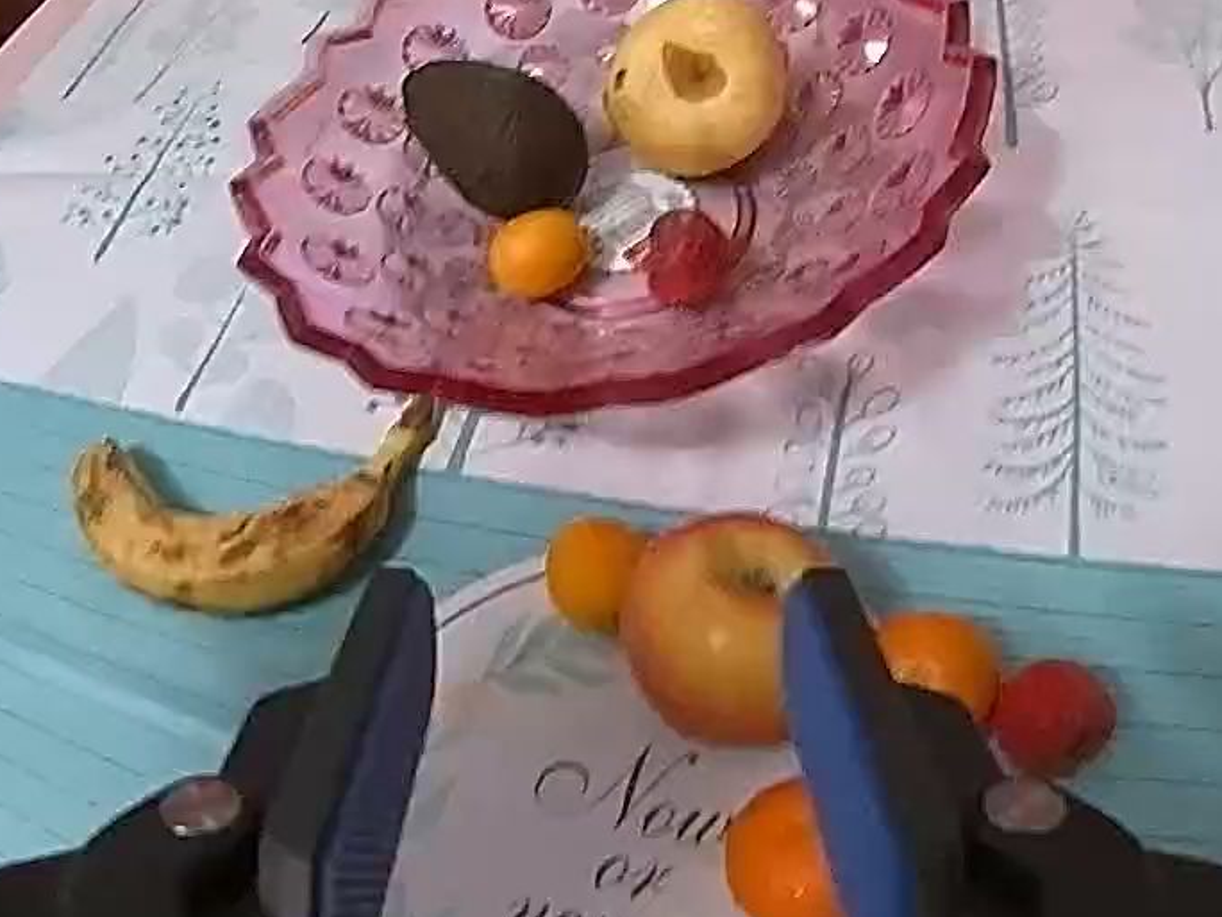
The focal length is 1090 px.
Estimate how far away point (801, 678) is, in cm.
10.9
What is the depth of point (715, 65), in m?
0.399
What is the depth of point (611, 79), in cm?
40.8
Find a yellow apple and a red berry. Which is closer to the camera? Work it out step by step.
Yellow apple: at (695, 84), depth: about 40.5 cm
Red berry: at (1053, 715), depth: about 25.2 cm
Depths: 25.2 < 40.5
Closer to the camera: red berry
